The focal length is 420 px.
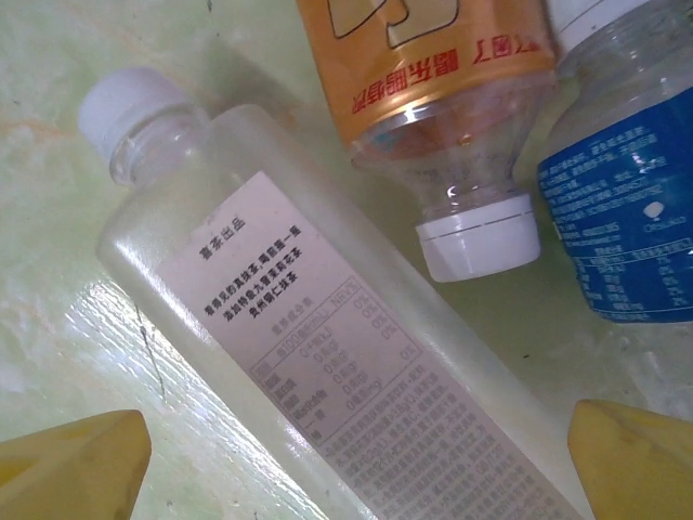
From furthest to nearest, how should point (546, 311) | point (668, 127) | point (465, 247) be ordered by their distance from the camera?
1. point (546, 311)
2. point (465, 247)
3. point (668, 127)

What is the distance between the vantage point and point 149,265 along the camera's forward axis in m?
0.096

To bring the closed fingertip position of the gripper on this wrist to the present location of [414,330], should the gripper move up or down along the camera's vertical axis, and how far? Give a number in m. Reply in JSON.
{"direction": "up", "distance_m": 0.021}

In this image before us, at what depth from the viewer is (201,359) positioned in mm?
99

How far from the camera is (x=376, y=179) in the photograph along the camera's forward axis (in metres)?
0.146

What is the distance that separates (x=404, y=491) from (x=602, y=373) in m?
0.089

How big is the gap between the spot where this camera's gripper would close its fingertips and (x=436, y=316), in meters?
0.030

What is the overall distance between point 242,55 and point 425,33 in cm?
8.7

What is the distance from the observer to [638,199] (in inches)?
3.44

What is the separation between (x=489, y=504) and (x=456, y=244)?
0.188 feet

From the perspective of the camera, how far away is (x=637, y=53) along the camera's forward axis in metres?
0.090

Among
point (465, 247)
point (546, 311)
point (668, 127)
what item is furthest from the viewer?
point (546, 311)

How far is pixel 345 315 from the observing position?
0.295 feet

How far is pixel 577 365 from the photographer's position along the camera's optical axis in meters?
0.141

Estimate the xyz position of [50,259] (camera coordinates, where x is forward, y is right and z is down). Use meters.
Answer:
(0.160, -0.115, -0.001)

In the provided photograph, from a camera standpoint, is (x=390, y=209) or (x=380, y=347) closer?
(x=380, y=347)

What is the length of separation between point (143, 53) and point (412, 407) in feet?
0.503

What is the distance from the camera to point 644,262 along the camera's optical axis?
0.298 feet

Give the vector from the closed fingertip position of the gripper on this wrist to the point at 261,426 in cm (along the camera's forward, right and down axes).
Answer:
(0.5, -2.2, 0.2)

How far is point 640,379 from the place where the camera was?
13.9 cm

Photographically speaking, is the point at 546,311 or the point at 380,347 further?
the point at 546,311

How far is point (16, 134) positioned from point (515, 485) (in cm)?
20.1

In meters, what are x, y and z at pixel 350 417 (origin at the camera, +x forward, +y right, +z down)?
(0.090, 0.000, 0.034)

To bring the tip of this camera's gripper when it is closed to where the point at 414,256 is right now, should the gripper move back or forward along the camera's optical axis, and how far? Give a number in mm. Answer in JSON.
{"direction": "forward", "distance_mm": 52}

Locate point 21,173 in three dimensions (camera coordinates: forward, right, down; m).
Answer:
(0.160, -0.126, -0.033)

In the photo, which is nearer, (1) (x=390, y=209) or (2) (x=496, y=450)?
(2) (x=496, y=450)

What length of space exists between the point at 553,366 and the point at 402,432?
0.078 m
